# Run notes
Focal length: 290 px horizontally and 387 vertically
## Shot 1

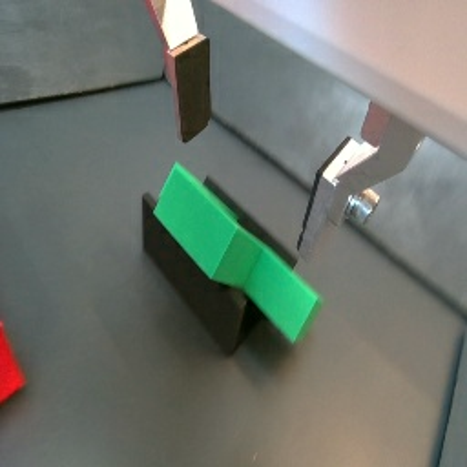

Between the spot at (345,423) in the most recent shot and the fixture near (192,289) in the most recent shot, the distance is 143 mm.
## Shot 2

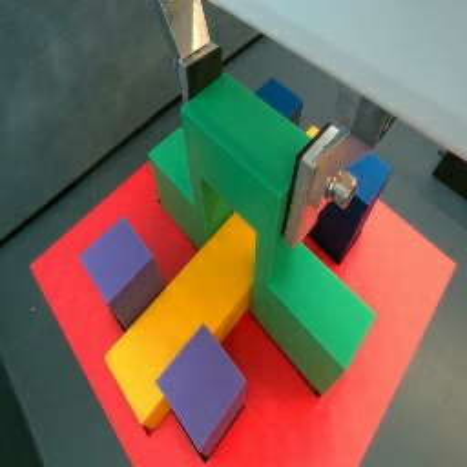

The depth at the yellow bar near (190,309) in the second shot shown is 171 mm.
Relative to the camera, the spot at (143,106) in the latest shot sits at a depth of 343 mm.
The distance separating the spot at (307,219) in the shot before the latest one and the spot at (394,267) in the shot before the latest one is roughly 281 mm.
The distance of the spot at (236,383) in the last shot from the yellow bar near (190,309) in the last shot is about 53 mm.
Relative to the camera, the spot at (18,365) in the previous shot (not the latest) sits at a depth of 196 mm.
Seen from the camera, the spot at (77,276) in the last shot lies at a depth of 213 mm.
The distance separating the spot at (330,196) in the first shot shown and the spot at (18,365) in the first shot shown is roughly 219 mm.
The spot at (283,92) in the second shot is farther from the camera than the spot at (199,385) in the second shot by 80 mm.
